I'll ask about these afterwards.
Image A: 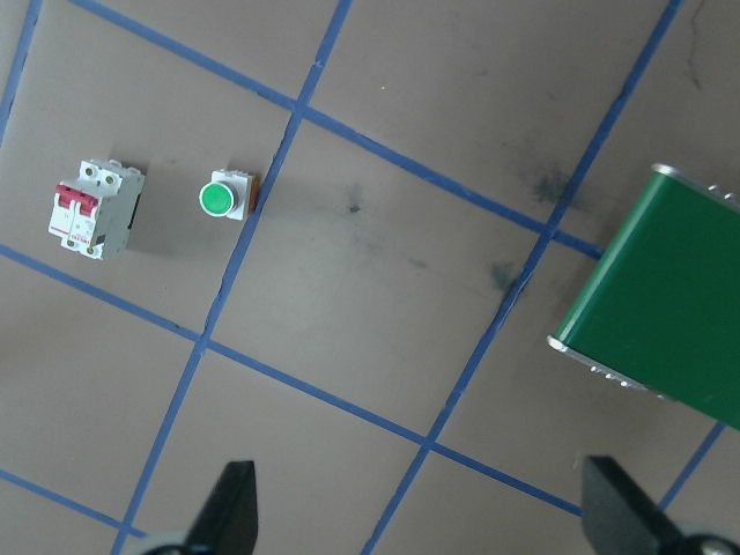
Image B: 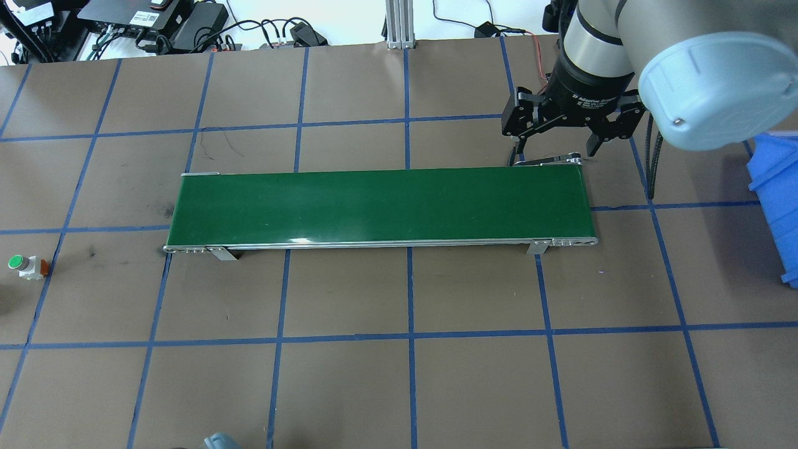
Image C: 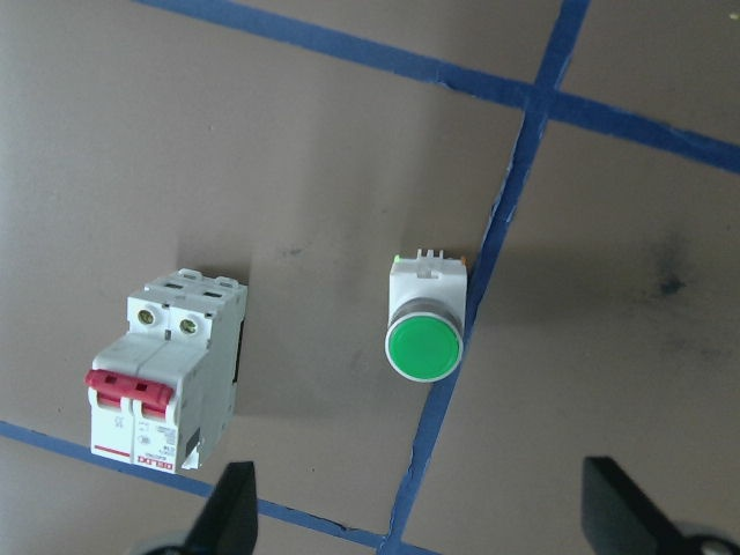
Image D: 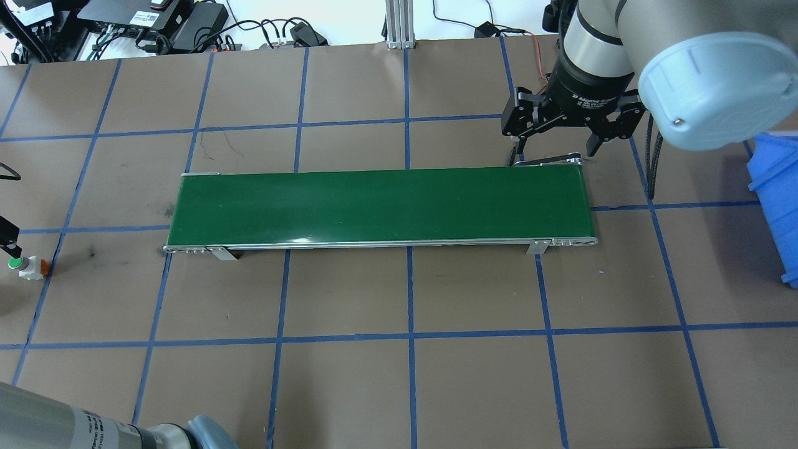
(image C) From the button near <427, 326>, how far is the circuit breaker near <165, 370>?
Straight line: 9.9 cm.
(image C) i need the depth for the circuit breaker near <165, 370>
I'd say 19.9 cm.
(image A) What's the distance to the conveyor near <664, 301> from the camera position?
Roughly 41.4 cm.
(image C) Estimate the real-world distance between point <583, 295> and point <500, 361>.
~4.8 cm
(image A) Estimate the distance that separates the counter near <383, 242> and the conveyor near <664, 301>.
Straight line: 23.4 cm.
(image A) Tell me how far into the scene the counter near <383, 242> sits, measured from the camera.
Looks like 48.6 cm.
